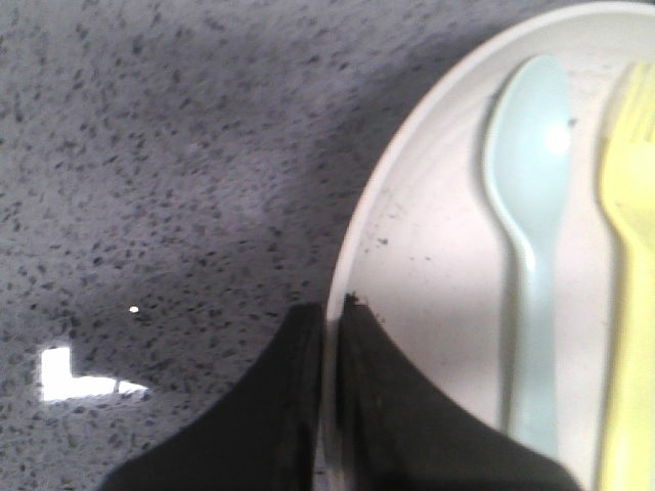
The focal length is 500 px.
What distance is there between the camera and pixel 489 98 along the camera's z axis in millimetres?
157

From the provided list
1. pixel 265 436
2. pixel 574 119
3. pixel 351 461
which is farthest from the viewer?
pixel 574 119

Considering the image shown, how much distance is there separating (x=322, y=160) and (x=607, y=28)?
0.309 ft

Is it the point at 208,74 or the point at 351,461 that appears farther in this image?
the point at 208,74

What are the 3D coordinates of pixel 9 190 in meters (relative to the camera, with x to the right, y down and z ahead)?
(-0.091, -0.009, 0.144)

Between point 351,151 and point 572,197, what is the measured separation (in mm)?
77

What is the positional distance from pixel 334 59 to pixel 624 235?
0.383 ft

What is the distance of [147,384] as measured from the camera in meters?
0.150

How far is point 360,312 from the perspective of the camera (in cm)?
11.5

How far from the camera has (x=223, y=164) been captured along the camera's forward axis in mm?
156

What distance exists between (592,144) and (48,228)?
174 millimetres

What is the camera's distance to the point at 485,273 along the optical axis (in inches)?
6.46

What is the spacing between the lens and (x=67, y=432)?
0.146 m

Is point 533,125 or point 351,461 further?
point 533,125

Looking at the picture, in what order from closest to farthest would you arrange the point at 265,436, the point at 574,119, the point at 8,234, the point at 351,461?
the point at 265,436
the point at 351,461
the point at 8,234
the point at 574,119

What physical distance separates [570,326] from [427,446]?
0.426ft

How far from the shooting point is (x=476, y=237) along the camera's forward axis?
0.162 m

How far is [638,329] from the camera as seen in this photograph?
0.176m

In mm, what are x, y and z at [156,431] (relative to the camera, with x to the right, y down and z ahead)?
(-51, 62, 150)

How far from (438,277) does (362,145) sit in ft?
0.161

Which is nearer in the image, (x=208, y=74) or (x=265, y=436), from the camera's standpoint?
(x=265, y=436)

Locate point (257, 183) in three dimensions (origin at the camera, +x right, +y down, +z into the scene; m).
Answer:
(-0.022, -0.012, 0.158)

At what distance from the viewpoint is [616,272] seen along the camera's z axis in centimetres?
17.6
